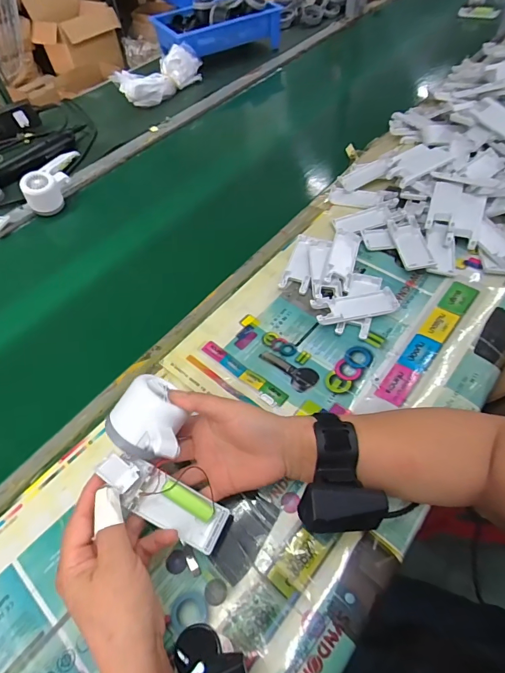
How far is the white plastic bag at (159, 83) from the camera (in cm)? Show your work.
Edges: (122, 94), (198, 58)
Real span ~ 20.1 cm
Span in the image = sqrt((198 - 122)**2 + (94 - 58)**2) = 84 px
Focal length ~ 390 px
Distance = focal length * real span / span in the image = 390 * 20.1 / 84 = 93.3 cm
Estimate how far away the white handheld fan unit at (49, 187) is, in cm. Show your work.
Edges: (20, 190), (80, 156)
Real span ~ 13.1 cm
Span in the image = sqrt((80 - 20)**2 + (190 - 156)**2) = 69 px
Distance = focal length * real span / span in the image = 390 * 13.1 / 69 = 74.0 cm
